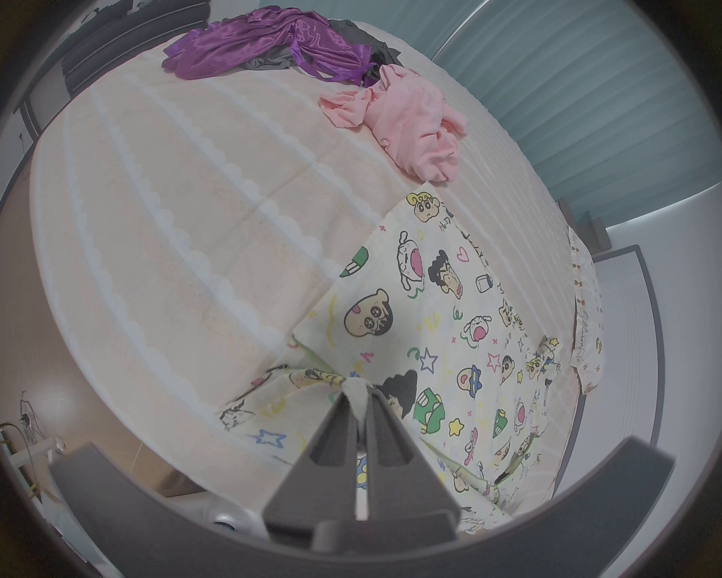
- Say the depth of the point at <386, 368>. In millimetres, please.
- Depth: 163 millimetres.
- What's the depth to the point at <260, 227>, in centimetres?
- 15.4 centimetres, roughly.
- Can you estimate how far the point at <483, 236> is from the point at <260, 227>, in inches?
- Roughly 12.5 inches in a straight line.
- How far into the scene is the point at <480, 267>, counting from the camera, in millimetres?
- Looks like 250 millimetres.
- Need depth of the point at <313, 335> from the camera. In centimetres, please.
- The camera is 14.6 centimetres from the point at <313, 335>.
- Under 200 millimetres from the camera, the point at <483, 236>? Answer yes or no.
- no
